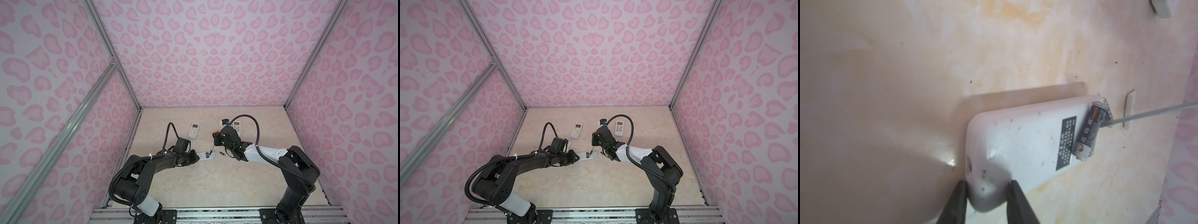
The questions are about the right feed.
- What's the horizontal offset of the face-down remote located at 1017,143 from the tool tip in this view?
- Right: 1.8 centimetres
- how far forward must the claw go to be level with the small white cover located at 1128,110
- Around 12.7 centimetres
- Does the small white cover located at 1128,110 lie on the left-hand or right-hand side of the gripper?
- Right
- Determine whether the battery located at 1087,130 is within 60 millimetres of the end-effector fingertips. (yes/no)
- No
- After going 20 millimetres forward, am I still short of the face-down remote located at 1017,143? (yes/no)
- No
